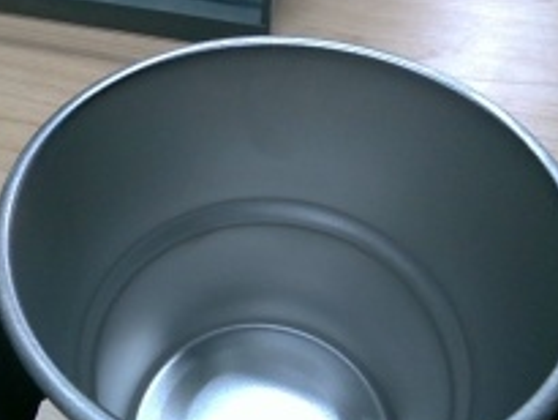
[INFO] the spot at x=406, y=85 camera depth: 10 cm
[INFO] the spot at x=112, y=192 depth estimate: 9 cm
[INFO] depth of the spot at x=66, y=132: 8 cm
